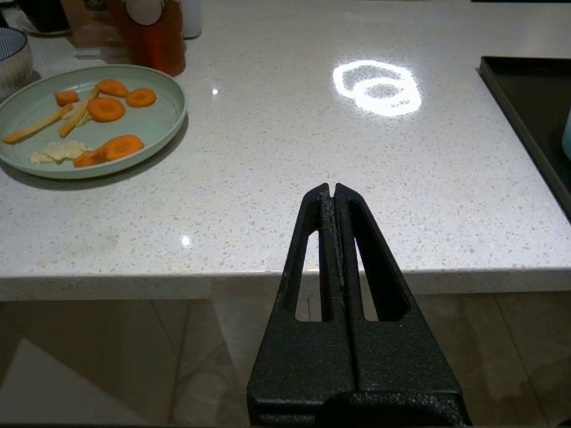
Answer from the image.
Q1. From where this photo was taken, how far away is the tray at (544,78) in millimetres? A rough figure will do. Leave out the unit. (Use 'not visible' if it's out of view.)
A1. 544

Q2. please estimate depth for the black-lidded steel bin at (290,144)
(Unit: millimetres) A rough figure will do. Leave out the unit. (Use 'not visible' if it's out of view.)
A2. not visible

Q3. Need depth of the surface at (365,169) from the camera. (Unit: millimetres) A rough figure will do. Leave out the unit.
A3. 416

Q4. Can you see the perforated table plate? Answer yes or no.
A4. No.

